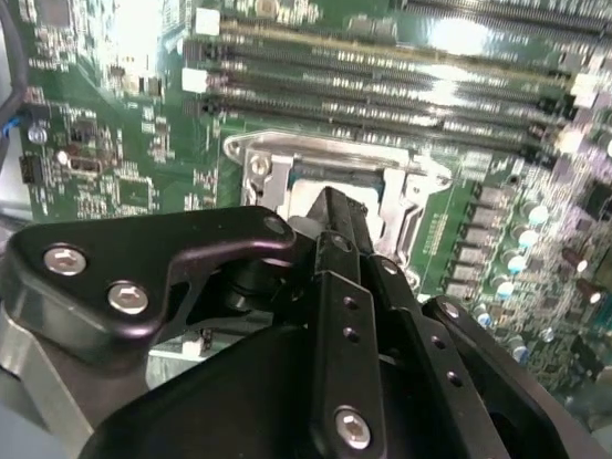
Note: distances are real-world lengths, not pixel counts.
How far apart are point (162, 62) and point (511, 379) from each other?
16.9 cm

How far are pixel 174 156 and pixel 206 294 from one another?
109 mm

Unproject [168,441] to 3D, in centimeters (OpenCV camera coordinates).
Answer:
(-1.8, 2.9, 5.8)

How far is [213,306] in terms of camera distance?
10.8 centimetres

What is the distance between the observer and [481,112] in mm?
184

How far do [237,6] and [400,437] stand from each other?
0.161 m

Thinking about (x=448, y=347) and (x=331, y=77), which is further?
(x=331, y=77)

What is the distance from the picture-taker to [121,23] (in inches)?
6.86

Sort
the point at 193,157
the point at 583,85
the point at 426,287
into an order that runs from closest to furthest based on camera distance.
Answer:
1. the point at 583,85
2. the point at 193,157
3. the point at 426,287

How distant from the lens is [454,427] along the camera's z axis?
0.073 meters

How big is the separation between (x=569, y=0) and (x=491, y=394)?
0.152 metres

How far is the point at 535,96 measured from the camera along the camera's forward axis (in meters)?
0.180

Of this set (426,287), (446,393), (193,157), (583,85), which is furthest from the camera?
(426,287)

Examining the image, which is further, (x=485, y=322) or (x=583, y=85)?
(x=485, y=322)

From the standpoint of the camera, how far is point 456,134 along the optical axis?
189mm

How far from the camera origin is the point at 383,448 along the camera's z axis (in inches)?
2.50

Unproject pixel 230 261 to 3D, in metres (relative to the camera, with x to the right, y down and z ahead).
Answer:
(-0.018, 0.008, 0.105)

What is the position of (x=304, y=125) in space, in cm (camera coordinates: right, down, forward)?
(0.0, -4.5, 18.9)

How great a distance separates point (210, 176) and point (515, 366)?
0.147m

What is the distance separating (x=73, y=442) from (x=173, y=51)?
155 millimetres

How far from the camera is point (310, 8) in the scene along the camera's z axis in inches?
6.69

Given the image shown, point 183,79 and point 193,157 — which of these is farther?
point 193,157

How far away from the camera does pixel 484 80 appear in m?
0.179
